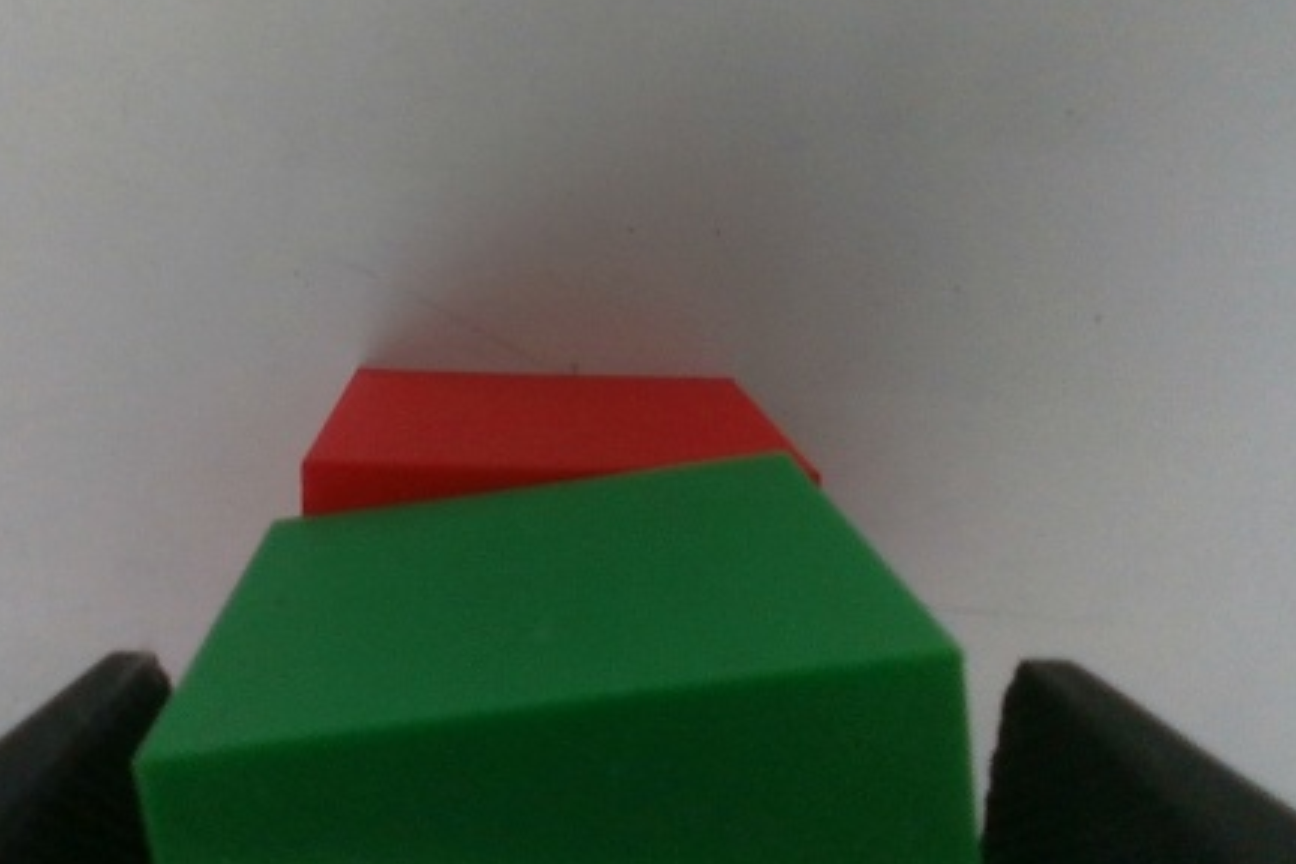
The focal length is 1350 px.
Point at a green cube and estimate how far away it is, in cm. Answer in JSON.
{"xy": [565, 709], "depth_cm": 8.2}
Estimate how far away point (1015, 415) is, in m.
0.169
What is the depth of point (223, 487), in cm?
17.2
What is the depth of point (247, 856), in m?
0.083
